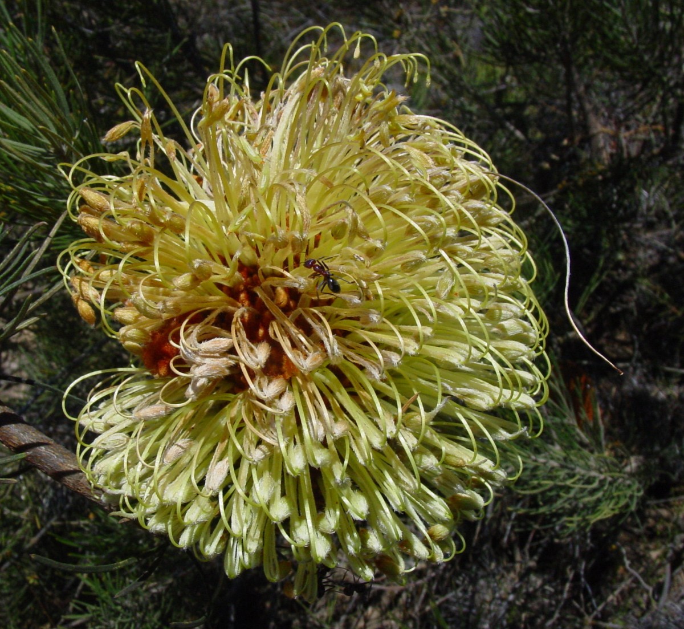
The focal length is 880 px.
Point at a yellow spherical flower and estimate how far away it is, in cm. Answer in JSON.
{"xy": [305, 322], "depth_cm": 12.9}
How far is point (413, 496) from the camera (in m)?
0.131
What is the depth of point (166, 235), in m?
0.128
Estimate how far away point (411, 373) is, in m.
0.132
